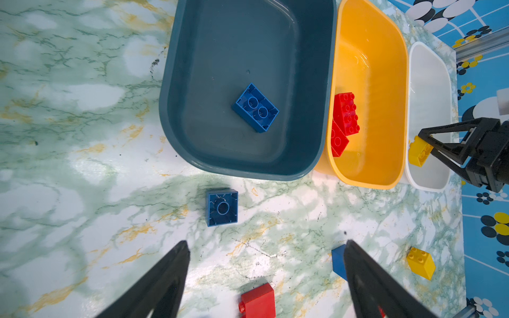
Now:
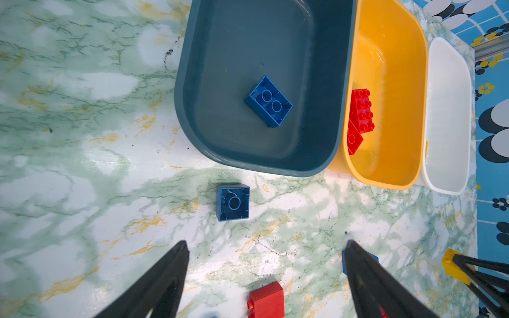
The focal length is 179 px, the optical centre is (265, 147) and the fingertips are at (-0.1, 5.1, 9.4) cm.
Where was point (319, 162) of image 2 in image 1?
[305, 165]
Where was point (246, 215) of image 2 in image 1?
[235, 219]
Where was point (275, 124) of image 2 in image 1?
[262, 129]
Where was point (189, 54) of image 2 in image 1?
[174, 64]
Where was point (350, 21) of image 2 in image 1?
[331, 29]
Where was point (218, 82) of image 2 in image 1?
[204, 90]
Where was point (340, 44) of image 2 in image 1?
[322, 51]
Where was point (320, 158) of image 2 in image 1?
[305, 162]
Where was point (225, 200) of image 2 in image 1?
[214, 205]
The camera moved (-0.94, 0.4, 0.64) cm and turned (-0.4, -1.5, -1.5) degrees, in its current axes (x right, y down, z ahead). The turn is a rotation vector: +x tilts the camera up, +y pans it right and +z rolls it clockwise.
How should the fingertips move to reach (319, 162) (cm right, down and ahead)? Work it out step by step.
In image 1: (305, 165)
Lens distortion: small
With the camera's turn undone = (305, 165) rotated by (0.4, 1.5, 1.5) degrees = (309, 165)
Shift in x = 309 − 319 = -10 px
Pixels from centre = 309 − 265 = 44 px
Depth = (focal length × move right − pixels from centre × move ahead) ÷ shift = (179 × (-0.94) − 44 × 0.64) ÷ (-10) = (-168.26 − 28.16) ÷ (-10) = -196.42 ÷ (-10) = 19.6 cm
Right of the camera ≈ 6.0 cm
Down from the camera ≈ 1.5 cm
From the fingertips = (right, down, depth) − fingertips = (6.0, 1.5, 19.6) − (-0.1, 5.1, 9.4) = (6.1, -3.6, 10.2) cm
Would the fingertips close on that exact spot? no
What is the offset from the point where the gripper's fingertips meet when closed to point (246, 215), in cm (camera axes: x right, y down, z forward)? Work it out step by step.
In image 1: (235, 219)
Lens distortion: small
With the camera's turn undone = (235, 219) rotated by (0.4, 1.5, 1.5) degrees = (238, 217)
Shift in x = 238 − 246 = -8 px, too small to triangulate
Depth ≈ 19.3 cm
Right of the camera ≈ -2.0 cm
Down from the camera ≈ 6.9 cm
From the fingertips = (right, down, depth) − fingertips = (-2.0, 6.9, 19.3) − (-0.1, 5.1, 9.4) = (-1.9, 1.8, 9.9) cm
Would the fingertips close on that exact spot? no
